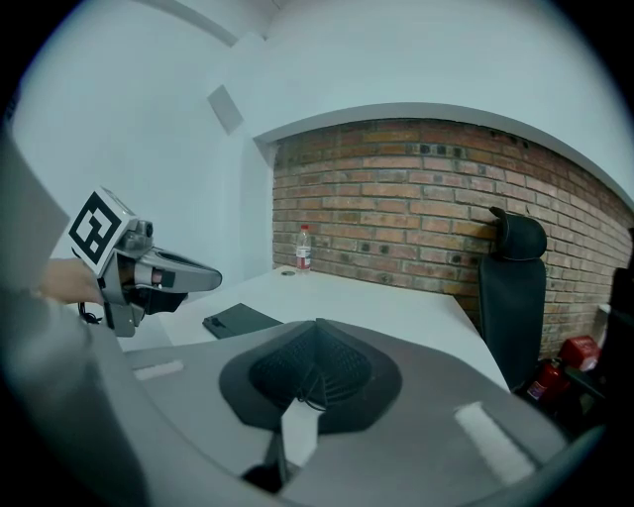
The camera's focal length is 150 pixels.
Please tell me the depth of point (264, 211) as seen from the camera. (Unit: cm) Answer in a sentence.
Point (264, 211) appears at a camera distance of 75.7 cm.

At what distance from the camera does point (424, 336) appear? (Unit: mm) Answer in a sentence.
In camera coordinates, point (424, 336) has a depth of 285 mm.

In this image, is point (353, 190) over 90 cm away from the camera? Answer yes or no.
no

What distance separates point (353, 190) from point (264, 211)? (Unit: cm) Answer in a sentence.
The segment joining point (353, 190) and point (264, 211) has a length of 46.3 cm.

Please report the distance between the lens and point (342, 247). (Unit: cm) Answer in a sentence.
Measured from the camera, point (342, 247) is 65.2 cm away.

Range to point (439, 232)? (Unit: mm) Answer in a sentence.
Point (439, 232) appears at a camera distance of 473 mm.

